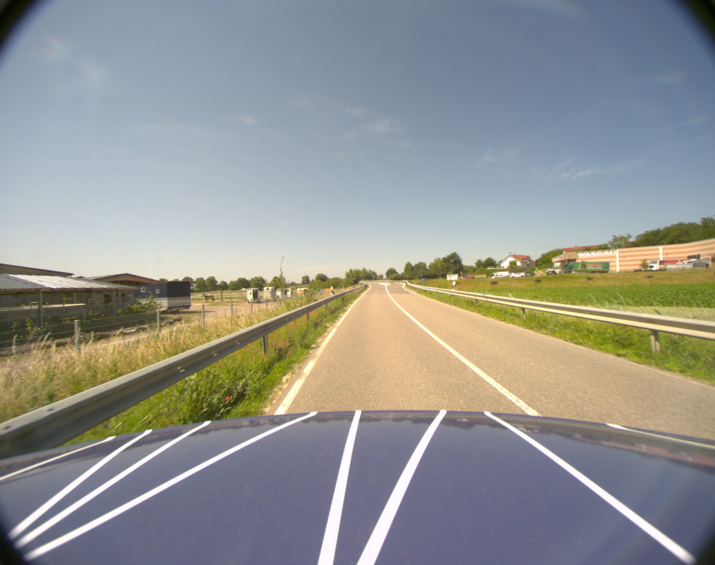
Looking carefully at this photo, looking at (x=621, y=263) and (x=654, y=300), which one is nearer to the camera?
(x=654, y=300)

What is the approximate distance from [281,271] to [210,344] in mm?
18740

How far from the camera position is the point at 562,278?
6386 cm

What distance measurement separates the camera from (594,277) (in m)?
60.7

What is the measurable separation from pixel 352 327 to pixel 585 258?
92449 millimetres

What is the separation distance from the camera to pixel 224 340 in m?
8.15

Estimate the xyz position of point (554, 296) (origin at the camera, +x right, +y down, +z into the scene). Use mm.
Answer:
(26391, 1528, 33942)

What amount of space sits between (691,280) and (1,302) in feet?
367

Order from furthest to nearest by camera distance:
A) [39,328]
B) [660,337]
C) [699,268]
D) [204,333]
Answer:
[699,268], [39,328], [204,333], [660,337]

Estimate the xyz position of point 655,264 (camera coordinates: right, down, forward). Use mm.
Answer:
(75293, -5127, 63687)

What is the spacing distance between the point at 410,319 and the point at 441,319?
1.30m

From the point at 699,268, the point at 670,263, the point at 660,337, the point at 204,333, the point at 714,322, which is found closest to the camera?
the point at 660,337

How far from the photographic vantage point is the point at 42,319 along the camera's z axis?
43.5ft

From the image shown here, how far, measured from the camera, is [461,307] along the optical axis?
44.5 feet

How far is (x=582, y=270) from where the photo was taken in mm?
67987

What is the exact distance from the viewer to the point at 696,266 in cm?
5813

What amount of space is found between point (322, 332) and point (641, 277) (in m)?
80.6

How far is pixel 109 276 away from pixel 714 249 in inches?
4632

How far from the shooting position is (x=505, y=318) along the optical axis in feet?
31.3

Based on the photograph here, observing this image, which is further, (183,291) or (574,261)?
(574,261)

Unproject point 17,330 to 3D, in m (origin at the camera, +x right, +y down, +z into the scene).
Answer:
(-16.97, 2.23, 12.49)

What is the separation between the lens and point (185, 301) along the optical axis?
1138 inches

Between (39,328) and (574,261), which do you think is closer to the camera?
(39,328)
